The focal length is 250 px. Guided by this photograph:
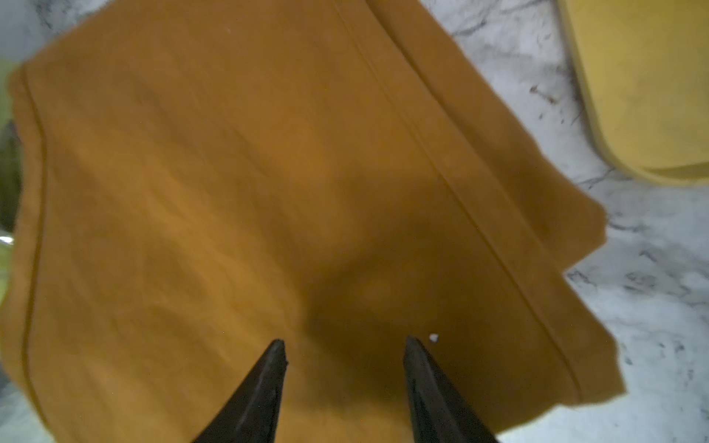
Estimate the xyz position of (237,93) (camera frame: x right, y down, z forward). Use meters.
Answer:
(-0.055, -0.058, 0.128)

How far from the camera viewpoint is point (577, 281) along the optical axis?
148 mm

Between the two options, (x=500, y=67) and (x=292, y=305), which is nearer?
(x=292, y=305)

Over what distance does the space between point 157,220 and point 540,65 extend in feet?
0.813

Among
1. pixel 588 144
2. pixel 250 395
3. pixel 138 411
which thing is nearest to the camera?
pixel 250 395

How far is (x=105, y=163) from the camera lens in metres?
0.128

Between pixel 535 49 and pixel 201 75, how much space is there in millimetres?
212

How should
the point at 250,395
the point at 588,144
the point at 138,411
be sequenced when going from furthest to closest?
1. the point at 588,144
2. the point at 138,411
3. the point at 250,395

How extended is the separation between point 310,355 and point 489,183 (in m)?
0.109

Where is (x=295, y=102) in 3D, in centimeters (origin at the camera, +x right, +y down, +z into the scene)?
(-2.5, -5.3, 12.4)

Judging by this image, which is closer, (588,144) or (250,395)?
(250,395)

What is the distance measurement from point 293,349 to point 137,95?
0.477ft

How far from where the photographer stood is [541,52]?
0.167 meters

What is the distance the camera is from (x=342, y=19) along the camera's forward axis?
12.5 cm

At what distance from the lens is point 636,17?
0.154 metres

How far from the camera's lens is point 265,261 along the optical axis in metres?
0.115

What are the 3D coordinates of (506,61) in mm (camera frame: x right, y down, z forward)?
(111, -99, 171)

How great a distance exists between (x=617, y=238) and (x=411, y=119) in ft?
0.474

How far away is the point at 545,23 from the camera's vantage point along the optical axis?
16.9 centimetres

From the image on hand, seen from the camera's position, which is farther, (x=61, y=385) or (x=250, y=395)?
(x=61, y=385)

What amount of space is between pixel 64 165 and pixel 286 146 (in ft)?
0.398

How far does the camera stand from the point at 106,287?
0.390 ft

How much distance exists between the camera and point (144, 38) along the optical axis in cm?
13.7
